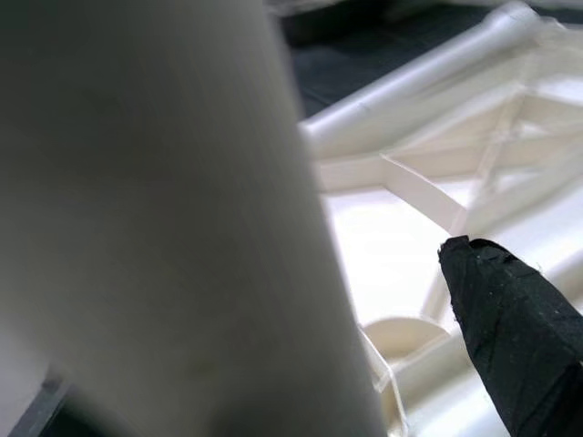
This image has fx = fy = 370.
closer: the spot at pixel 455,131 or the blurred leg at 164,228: the blurred leg at 164,228
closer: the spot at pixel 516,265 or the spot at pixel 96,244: the spot at pixel 96,244
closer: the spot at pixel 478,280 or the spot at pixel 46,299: the spot at pixel 46,299
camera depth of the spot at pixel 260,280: 0.061 meters
